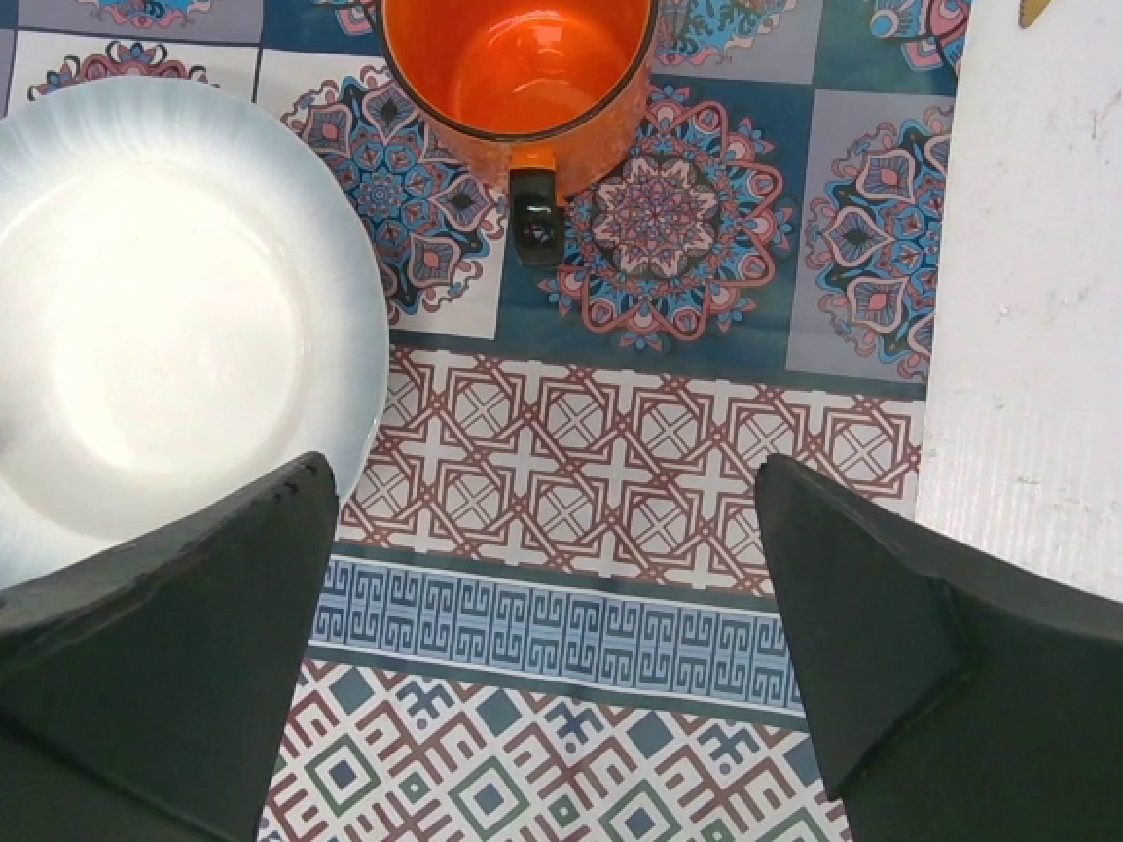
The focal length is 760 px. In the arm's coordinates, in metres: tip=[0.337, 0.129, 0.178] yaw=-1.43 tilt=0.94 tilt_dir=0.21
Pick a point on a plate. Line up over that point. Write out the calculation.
Plate: pixel (158, 308)
Where the gripper would land: (585, 445)
Error right in the picture ~ -0.178 m
Error up in the picture ~ 0.056 m
Picture right, in the arm's axes = (cos(yaw), sin(yaw)) = (cos(-1.43), sin(-1.43)) = (0.140, -0.990)
Picture up, in the arm's axes = (-sin(yaw), cos(yaw)) = (0.990, 0.140)
Move = error right * picture right + error up * picture up = -0.178 * (0.140, -0.990) + 0.056 * (0.990, 0.140) = (0.031, 0.184) m
New position = tip + move = (0.337, 0.129) + (0.031, 0.184) = (0.368, 0.313) m
Distance to move = sqrt(0.031**2 + 0.184**2) = 0.187 m
Lined up to begin with (within 0.02 m)? 0.187 >= 0.02, so no
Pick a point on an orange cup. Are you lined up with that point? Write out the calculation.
Orange cup: pixel (518, 14)
Where the gripper would land: (585, 445)
Error right in the picture ~ -0.026 m
Error up in the picture ~ 0.171 m
Picture right, in the arm's axes = (cos(yaw), sin(yaw)) = (cos(-1.43), sin(-1.43)) = (0.140, -0.990)
Picture up, in the arm's axes = (-sin(yaw), cos(yaw)) = (0.990, 0.140)
Move = error right * picture right + error up * picture up = -0.026 * (0.140, -0.990) + 0.171 * (0.990, 0.140) = (0.166, 0.050) m
New position = tip + move = (0.337, 0.129) + (0.166, 0.050) = (0.503, 0.179) m
Distance to move = sqrt(0.166**2 + 0.050**2) = 0.173 m
Lined up (within 0.02 m)? 0.173 >= 0.02, so no
